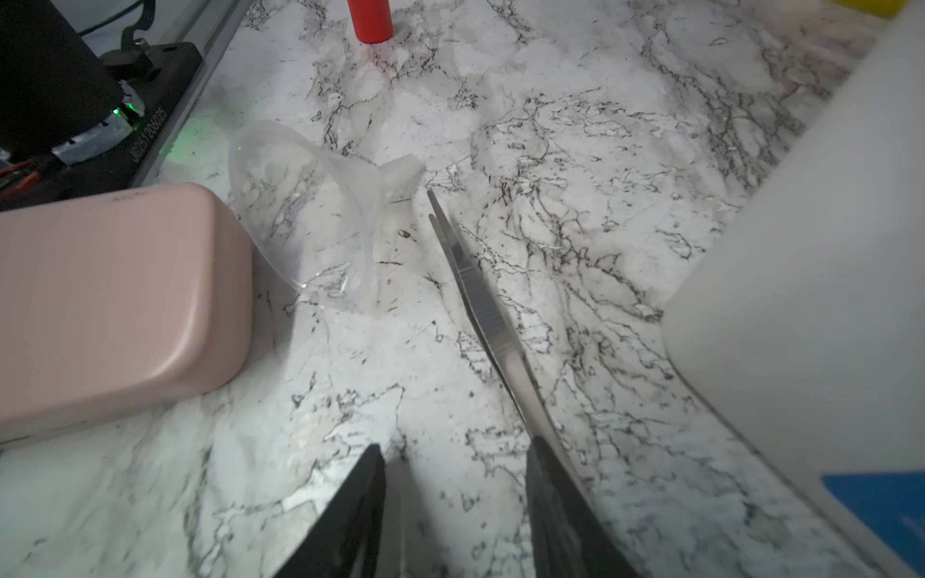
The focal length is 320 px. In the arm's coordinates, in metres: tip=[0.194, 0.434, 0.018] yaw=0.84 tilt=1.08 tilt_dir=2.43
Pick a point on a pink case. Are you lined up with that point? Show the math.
Pink case: at (114, 300)
Where the gripper would land, going straight down: (446, 464)
Offset right in the picture ≈ -0.098 m
Offset up in the picture ≈ 0.039 m
Picture right, in the arm's axes = (cos(yaw), sin(yaw)) = (cos(0.84), sin(0.84)) = (0.667, 0.745)
Picture up, in the arm's axes = (-sin(yaw), cos(yaw)) = (-0.745, 0.667)
Move = offset right × picture right + offset up × picture up = -0.098 × (0.667, 0.745) + 0.039 × (-0.745, 0.667) = (-0.094, -0.047) m
New position = tip + move = (0.194, 0.434) + (-0.094, -0.047) = (0.100, 0.387) m
Distance to move = √((-0.094)² + (-0.047)²) = 0.105 m
Lined up (within 0.02 m)? 0.105 ≥ 0.02, so no
